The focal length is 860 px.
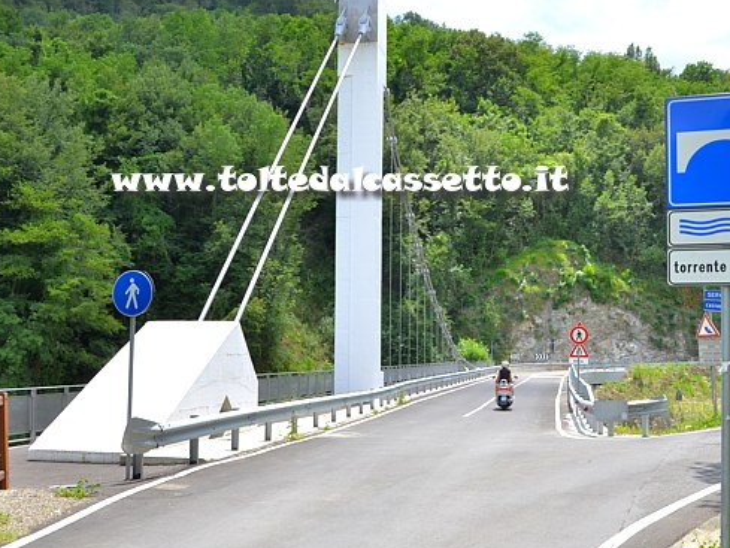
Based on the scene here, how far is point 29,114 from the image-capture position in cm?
4413

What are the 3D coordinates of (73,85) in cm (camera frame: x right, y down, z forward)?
(-1718, -1111, 5255)

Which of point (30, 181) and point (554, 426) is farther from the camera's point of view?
point (30, 181)

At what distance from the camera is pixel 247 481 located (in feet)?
34.4

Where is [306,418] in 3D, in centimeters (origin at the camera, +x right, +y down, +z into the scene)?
(-141, 354, 2101)

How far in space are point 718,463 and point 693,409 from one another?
2224 centimetres

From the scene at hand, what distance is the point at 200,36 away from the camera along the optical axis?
268ft

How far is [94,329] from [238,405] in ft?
77.2

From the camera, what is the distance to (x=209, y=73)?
67.1 metres

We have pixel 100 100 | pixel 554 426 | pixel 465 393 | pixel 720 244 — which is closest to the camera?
pixel 720 244

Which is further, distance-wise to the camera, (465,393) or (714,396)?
(465,393)

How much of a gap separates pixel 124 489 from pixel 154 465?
7.38 ft

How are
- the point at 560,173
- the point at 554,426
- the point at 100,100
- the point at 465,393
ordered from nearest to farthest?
the point at 554,426, the point at 465,393, the point at 100,100, the point at 560,173

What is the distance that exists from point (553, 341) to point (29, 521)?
70.4 m

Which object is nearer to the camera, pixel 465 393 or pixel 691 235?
pixel 691 235

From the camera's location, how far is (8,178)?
39.3 m

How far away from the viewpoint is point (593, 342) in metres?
76.0

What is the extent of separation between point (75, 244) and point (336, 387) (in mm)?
17305

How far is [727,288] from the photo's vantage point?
433 centimetres

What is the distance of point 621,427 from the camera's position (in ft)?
71.4

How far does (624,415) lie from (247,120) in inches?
1696

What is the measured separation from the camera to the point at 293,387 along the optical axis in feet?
103

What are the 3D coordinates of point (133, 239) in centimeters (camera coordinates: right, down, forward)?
(-1281, -188, 4879)
